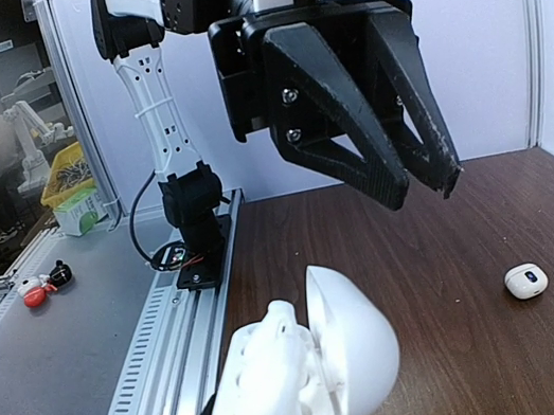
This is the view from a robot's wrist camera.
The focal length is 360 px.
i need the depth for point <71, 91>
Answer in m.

0.640 meters

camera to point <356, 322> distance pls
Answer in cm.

7.6 centimeters

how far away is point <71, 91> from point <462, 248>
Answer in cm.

77.3 centimeters

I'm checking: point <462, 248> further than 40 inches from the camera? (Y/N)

N

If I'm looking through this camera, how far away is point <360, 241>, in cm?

52.9 centimeters

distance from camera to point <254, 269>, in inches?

20.7 inches

